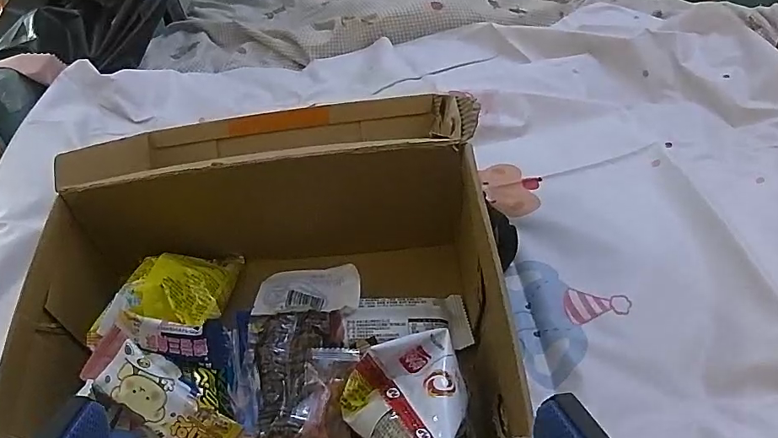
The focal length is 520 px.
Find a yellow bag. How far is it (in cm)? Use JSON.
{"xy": [190, 285], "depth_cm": 33.9}
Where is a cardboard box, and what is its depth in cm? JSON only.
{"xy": [299, 208], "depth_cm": 35.0}
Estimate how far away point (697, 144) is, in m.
0.484
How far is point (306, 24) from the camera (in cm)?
110.8
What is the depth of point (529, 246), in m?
0.410
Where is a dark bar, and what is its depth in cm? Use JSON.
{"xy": [287, 365], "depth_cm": 30.3}
